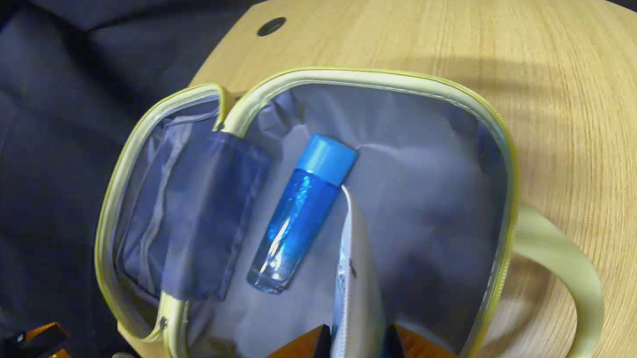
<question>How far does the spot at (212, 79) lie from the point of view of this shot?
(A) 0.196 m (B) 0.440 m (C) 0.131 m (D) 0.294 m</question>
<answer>(B) 0.440 m</answer>
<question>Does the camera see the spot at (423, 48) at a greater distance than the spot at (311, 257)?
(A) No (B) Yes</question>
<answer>(B) Yes</answer>
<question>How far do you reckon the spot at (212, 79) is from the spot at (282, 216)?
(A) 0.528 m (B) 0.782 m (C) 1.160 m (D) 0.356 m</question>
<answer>(D) 0.356 m</answer>
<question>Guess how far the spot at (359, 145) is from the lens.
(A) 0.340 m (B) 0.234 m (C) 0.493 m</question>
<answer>(B) 0.234 m</answer>
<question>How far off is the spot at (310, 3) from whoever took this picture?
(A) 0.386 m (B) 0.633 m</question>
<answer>(A) 0.386 m</answer>
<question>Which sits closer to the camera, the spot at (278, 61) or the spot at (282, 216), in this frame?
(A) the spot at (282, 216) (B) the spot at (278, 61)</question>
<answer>(A) the spot at (282, 216)</answer>
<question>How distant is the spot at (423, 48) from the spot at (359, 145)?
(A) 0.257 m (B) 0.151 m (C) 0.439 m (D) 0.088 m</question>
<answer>(B) 0.151 m</answer>
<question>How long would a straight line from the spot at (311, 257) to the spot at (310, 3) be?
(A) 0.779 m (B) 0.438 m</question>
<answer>(B) 0.438 m</answer>
